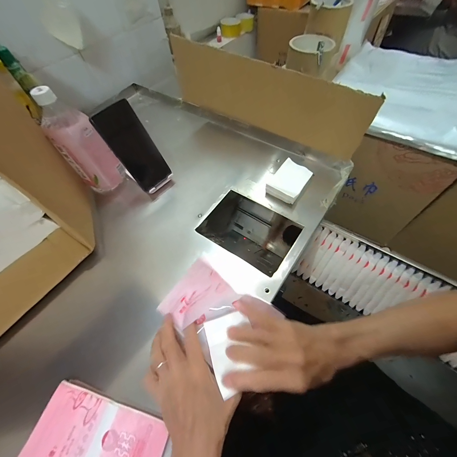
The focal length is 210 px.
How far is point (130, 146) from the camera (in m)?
0.420
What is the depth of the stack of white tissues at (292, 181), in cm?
45.6
